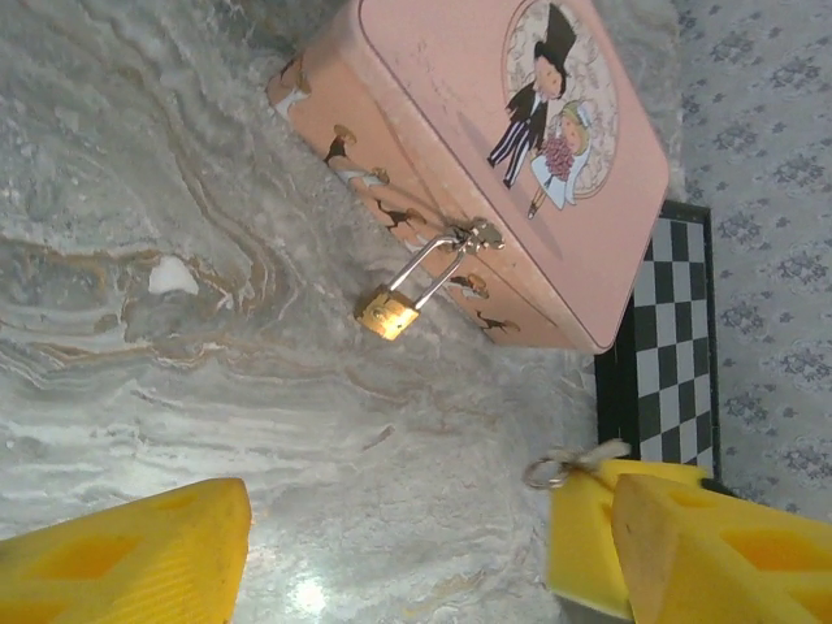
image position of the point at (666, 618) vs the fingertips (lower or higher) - Lower.
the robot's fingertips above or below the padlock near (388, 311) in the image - Below.
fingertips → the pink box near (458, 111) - 20 centimetres.
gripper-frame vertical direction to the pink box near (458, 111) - Up.
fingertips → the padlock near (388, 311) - 20 centimetres.
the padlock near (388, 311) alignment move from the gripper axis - Left by 2 centimetres / down by 5 centimetres.
